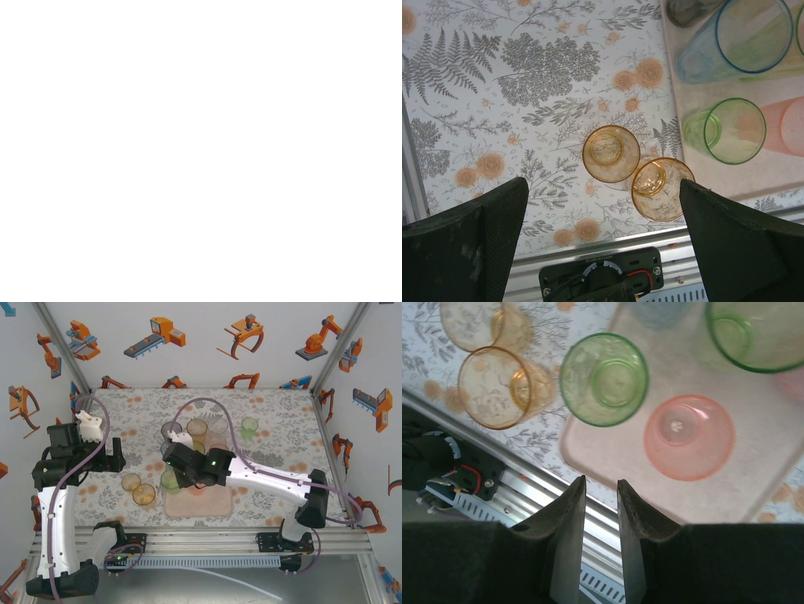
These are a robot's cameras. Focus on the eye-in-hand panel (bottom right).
How much left-right adjustment before the fingers are lined up with the tray seen at column 753, row 472?
1. left 19 centimetres
2. right 19 centimetres
2. right 19 centimetres
How far must I push the gripper forward so the fingertips line up with the tray seen at column 753, row 472?
1. 10 centimetres
2. 19 centimetres
3. 2 centimetres
4. 5 centimetres
1. 10 centimetres
